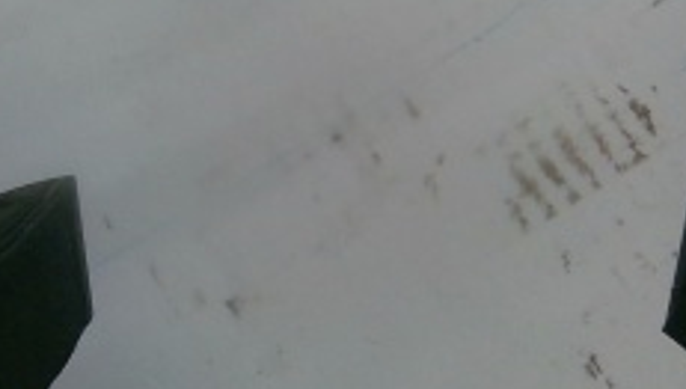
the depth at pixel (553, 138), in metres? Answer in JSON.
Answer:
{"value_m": 0.261}
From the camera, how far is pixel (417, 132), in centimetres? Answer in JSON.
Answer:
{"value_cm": 25.5}
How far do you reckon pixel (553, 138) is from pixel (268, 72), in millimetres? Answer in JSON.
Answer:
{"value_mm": 116}
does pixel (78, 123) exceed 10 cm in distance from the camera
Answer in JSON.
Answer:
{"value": true}
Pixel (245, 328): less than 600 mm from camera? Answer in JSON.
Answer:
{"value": true}
